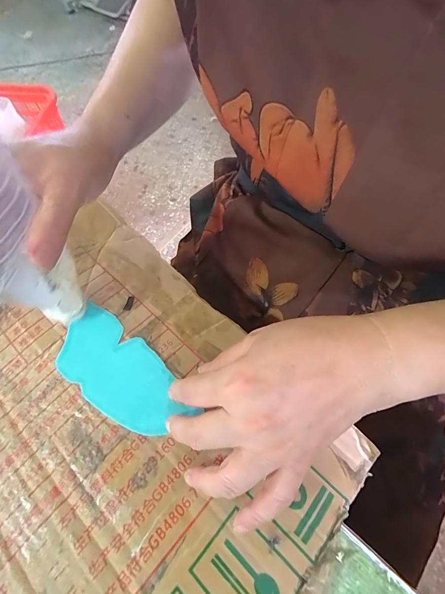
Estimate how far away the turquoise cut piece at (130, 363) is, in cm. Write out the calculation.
Endpoints: (87, 303), (198, 414)
Actual size ~ 13.5 cm
Size in the image = sqrt((198 - 87)**2 + (414 - 303)**2) = 157 px
Focal length ~ 300 px
Distance = focal length * actual size / size in the image = 300 * 13.5 / 157 = 25.8 cm
